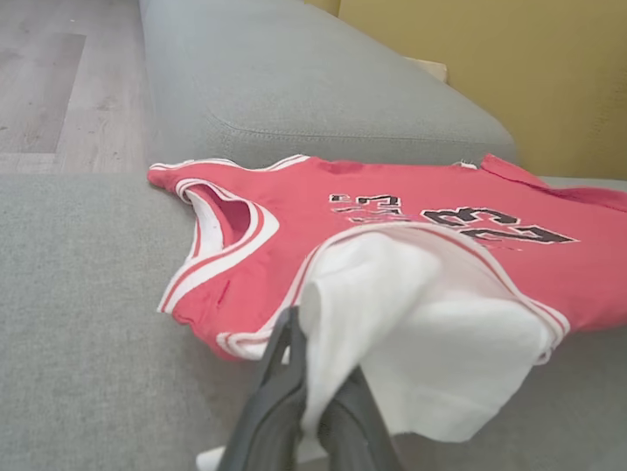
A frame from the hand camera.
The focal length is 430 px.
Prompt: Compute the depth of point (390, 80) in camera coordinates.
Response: 77.7 cm

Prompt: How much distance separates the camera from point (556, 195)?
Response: 43.7 cm

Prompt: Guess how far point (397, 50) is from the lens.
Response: 120.6 cm

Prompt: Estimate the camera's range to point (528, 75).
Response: 80.4 cm

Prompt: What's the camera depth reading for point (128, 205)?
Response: 30.8 cm

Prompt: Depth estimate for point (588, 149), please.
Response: 72.6 cm

